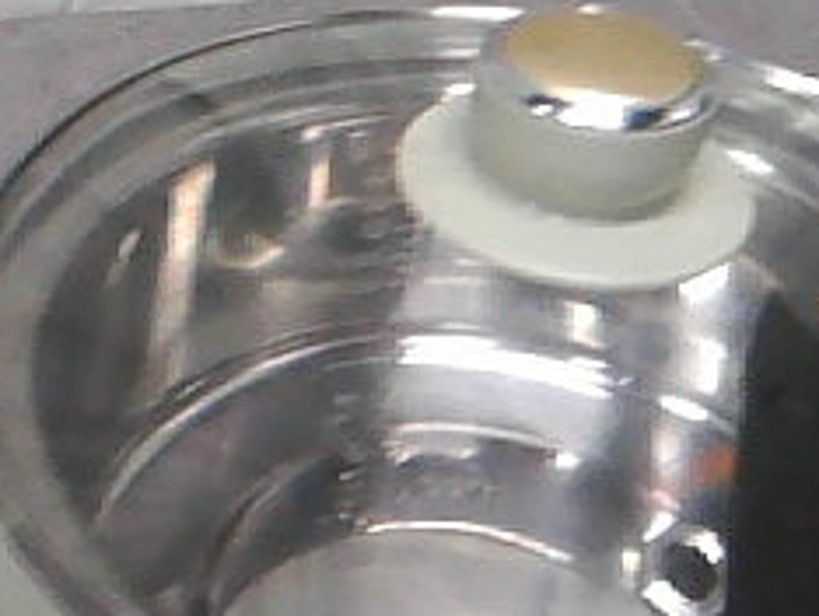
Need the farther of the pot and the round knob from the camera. the pot
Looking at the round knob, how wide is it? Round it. 0.04 metres
